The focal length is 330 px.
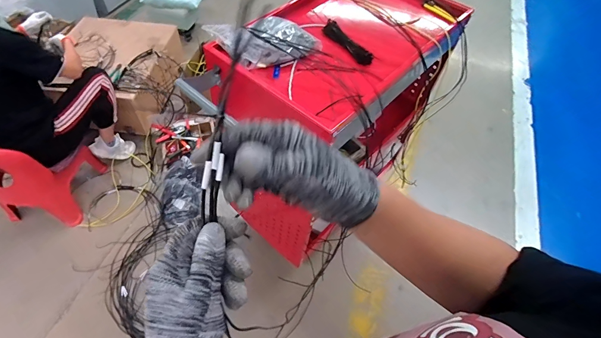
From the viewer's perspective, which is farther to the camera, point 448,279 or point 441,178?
point 441,178

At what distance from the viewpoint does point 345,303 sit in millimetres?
1336

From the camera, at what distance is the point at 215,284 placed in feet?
0.809

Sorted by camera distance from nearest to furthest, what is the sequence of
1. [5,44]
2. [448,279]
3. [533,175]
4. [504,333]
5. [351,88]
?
[504,333] → [448,279] → [351,88] → [5,44] → [533,175]

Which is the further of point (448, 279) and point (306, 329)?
point (306, 329)

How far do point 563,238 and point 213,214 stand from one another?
1.801 m

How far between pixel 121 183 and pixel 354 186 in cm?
156.9

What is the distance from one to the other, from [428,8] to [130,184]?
143.8 centimetres

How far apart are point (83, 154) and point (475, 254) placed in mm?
1650

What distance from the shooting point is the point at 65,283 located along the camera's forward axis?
1.290 m

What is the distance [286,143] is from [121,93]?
1.540 m

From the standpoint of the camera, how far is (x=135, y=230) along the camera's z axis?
4.723 feet

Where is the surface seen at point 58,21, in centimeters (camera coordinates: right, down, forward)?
(-152.7, -93.2, 197.0)

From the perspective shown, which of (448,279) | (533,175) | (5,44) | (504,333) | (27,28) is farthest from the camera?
(533,175)

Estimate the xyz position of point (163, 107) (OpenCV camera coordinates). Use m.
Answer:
(-0.704, -0.318, 1.660)

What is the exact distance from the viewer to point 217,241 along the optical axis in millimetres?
259

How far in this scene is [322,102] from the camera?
0.821 metres

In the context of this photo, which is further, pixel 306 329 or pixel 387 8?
pixel 306 329

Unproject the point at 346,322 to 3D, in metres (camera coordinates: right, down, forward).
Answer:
(0.174, 0.591, 1.327)

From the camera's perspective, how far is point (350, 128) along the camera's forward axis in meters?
1.142

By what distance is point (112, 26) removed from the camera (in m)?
1.780

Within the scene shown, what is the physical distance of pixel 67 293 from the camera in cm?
127.4

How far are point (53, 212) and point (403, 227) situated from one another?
62.03 inches
